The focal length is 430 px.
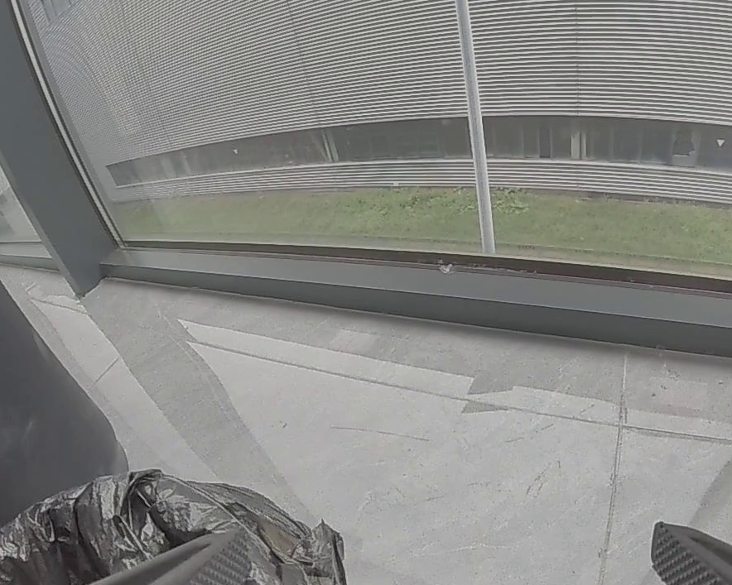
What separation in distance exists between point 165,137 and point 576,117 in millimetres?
703

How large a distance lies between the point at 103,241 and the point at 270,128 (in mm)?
652

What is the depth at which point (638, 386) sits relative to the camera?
16.21 inches

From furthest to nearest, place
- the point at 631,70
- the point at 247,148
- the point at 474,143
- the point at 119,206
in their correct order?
the point at 119,206
the point at 247,148
the point at 474,143
the point at 631,70

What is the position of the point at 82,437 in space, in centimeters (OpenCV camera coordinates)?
(-31.8, 15.2, 42.4)

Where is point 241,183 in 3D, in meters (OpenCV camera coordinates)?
(-0.219, -0.188, 0.740)

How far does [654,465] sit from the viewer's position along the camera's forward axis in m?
0.337

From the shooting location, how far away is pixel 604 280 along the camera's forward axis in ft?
1.642

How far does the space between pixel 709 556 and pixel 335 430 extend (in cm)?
45.1

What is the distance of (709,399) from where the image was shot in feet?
1.204

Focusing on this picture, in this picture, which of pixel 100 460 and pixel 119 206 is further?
pixel 119 206

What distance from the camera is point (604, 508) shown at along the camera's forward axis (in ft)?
1.061

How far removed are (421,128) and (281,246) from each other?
0.349 m

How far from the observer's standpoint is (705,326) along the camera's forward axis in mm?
398

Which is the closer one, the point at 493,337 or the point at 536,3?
the point at 536,3

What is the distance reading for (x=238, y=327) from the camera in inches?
27.70

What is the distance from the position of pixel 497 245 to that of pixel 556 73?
0.242 metres

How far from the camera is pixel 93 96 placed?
0.792 meters

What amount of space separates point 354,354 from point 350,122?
0.317m

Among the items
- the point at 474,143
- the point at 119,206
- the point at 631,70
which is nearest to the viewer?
the point at 631,70

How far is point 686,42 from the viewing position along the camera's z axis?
0.324 metres

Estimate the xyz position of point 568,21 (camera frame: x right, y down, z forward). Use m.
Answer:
(0.200, -0.288, 0.376)

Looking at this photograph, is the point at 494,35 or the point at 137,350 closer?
the point at 494,35
